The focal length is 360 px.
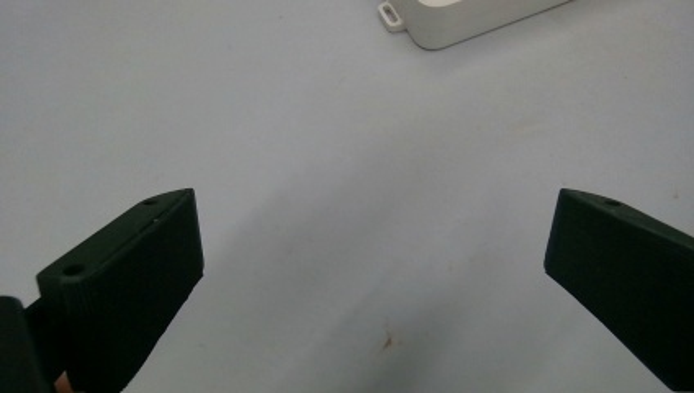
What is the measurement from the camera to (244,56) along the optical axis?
21.4 cm

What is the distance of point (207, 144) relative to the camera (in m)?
0.190

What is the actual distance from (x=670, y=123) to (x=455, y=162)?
0.090 meters

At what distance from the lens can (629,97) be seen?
159mm

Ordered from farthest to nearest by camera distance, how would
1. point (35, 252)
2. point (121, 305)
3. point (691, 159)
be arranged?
point (35, 252) → point (691, 159) → point (121, 305)

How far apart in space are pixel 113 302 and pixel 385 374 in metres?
0.101

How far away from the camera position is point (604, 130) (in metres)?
0.155

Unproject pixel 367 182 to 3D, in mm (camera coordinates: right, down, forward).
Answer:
(10, -6, 167)

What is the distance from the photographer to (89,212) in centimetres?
18.3

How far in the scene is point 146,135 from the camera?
0.199 m

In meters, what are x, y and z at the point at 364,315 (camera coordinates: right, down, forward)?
(0.008, 0.048, 0.142)

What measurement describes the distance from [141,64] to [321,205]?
6.27 inches

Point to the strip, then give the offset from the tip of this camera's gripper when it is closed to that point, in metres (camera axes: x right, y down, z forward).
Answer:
(467, 20), offset (0.052, -0.097, 0.068)

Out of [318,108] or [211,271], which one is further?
[318,108]

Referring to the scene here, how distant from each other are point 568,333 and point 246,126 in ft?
0.565

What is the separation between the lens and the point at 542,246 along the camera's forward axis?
142 mm

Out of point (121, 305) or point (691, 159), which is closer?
point (121, 305)

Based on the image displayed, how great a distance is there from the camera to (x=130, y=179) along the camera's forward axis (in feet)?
0.617
